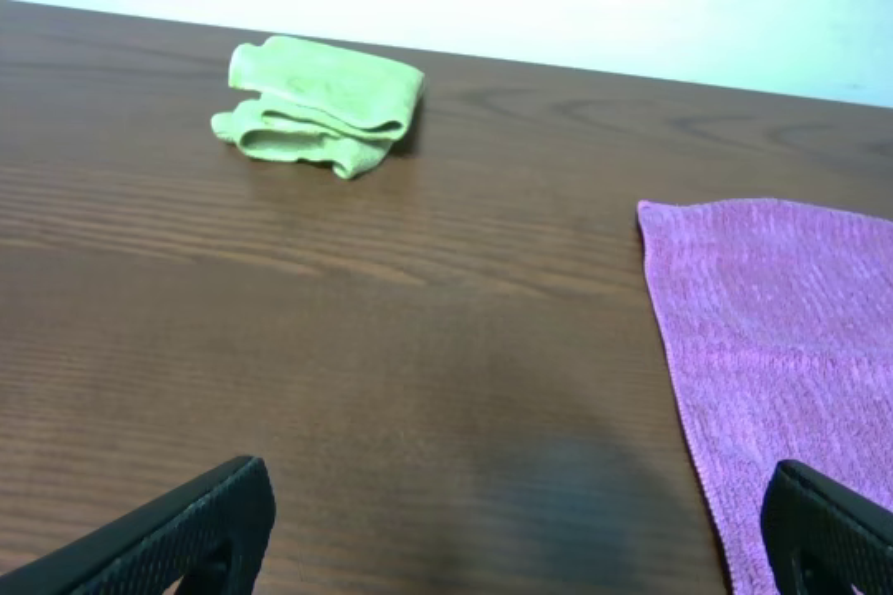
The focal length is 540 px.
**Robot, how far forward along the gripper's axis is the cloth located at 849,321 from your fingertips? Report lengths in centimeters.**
The fingertips would draw level with the cloth located at 849,321 after a forward move of 22.4 cm.

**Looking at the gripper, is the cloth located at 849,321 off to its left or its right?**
With respect to the fingers, the cloth located at 849,321 is located on the right.

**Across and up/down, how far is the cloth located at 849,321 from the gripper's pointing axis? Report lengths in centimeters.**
To line the gripper up with the cloth located at 849,321 in its own frame, it should move 21.1 cm right and 8.8 cm down.

